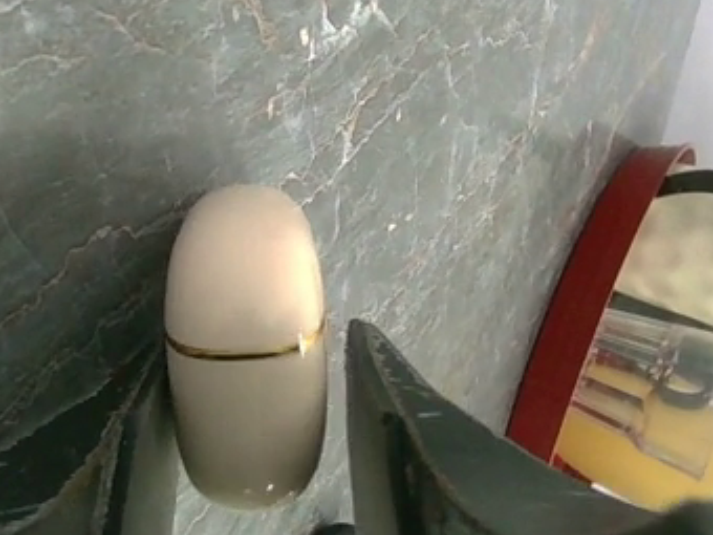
How much jaw opening does the cream charging case require? Reply in plain English. In reality, the cream charging case is 23 millimetres wide.
What's the span of the cream charging case along its longest direction? Reply in plain English. The length of the cream charging case is about 49 millimetres.
